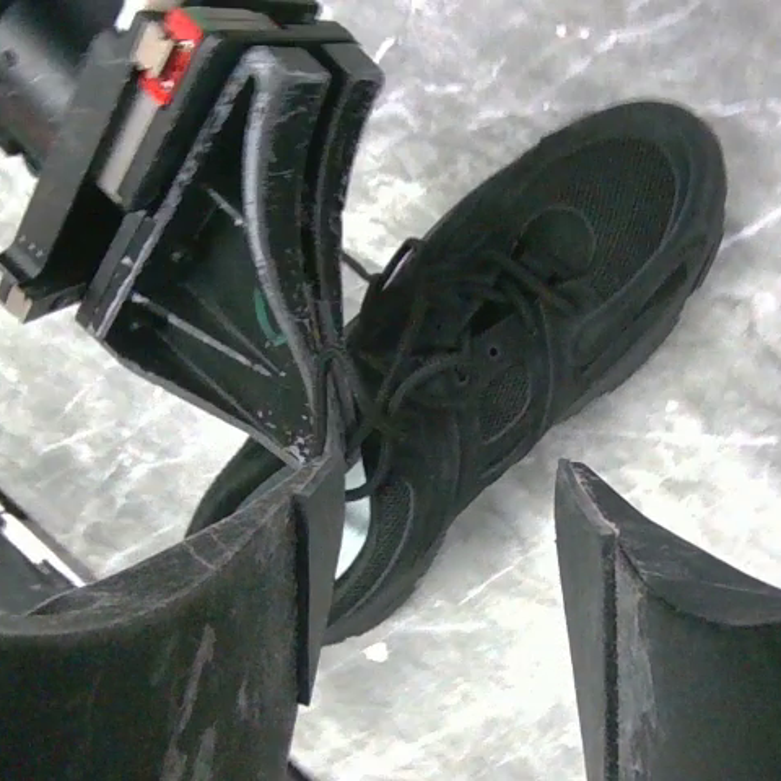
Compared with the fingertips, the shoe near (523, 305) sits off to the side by 2.2 cm to the right.
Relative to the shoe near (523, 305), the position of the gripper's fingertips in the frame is lower.
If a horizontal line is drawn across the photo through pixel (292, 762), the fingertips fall above it.
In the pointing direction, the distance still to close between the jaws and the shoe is 10.7 cm.
